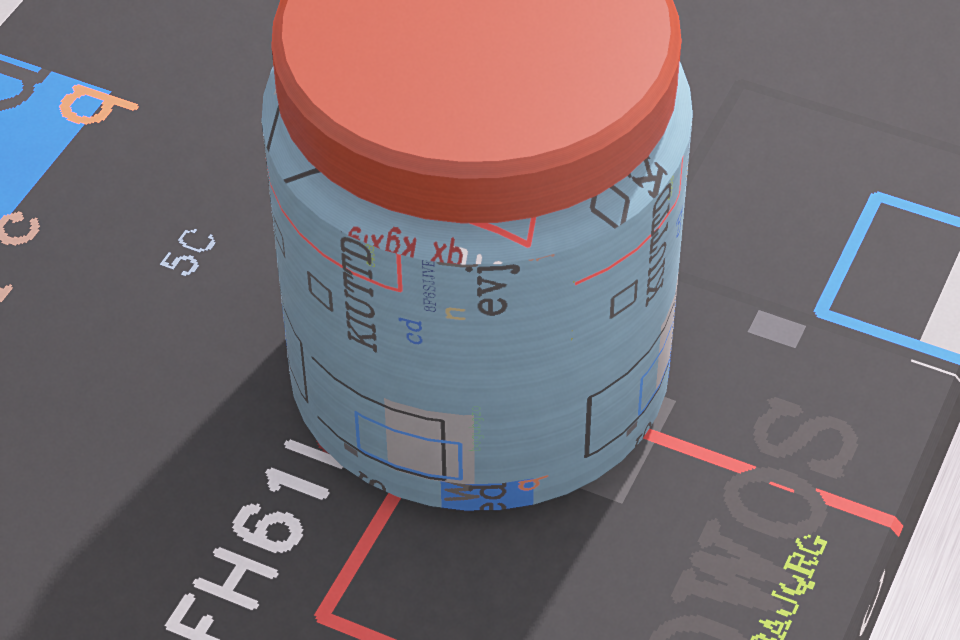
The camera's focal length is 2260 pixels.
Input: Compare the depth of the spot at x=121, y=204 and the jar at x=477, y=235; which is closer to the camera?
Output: the jar at x=477, y=235
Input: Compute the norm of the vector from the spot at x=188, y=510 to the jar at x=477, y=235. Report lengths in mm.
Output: 101 millimeters
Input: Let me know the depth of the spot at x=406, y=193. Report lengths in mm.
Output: 384 millimeters
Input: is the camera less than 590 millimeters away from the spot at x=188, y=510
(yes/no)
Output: yes
